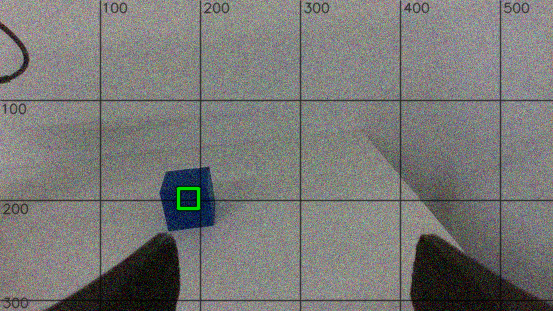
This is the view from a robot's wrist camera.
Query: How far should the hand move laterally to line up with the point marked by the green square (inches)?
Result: 4.1 inches to the left
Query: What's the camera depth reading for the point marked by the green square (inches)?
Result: Roughly 17.0 inches
